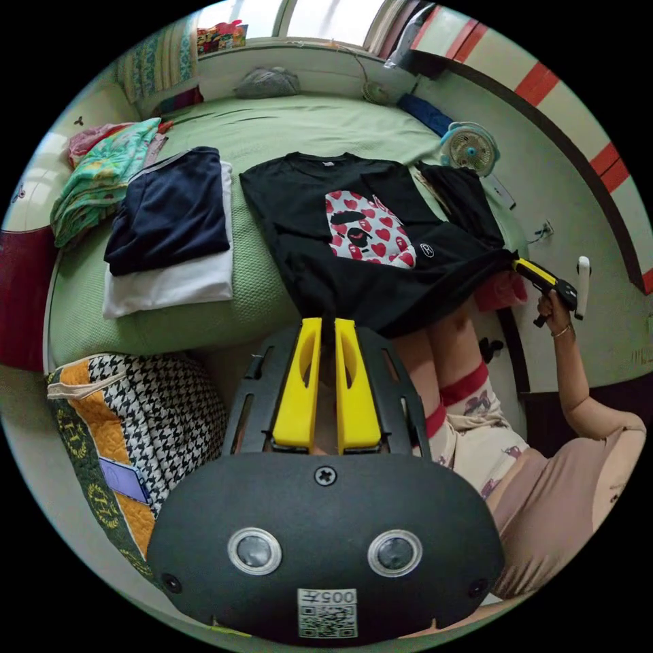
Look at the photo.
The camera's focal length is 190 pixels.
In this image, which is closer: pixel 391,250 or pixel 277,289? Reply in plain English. The nearer to the camera, of pixel 391,250 and pixel 277,289, is pixel 277,289.
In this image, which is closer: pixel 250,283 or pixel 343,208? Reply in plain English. The nearer to the camera, of pixel 250,283 and pixel 343,208, is pixel 250,283.
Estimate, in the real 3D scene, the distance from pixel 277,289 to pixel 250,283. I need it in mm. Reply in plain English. The distance from pixel 277,289 to pixel 250,283 is 54 mm.
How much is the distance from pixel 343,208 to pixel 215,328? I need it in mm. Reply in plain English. Straight-line distance, pixel 343,208 to pixel 215,328: 407 mm.
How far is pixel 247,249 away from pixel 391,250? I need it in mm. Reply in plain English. The actual distance between pixel 247,249 and pixel 391,250 is close to 325 mm.
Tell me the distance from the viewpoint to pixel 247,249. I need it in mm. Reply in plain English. The distance between the camera and pixel 247,249 comes out to 356 mm.
